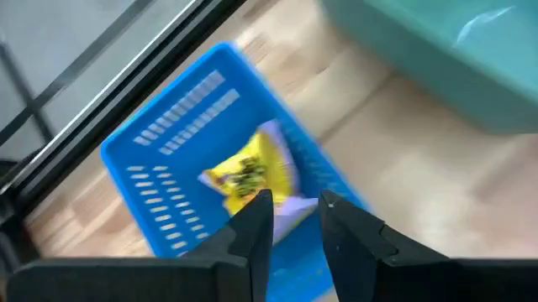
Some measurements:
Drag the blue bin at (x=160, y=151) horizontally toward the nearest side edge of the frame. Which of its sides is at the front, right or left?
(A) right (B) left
(B)
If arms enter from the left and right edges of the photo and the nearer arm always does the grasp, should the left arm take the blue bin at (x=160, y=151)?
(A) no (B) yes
(B)
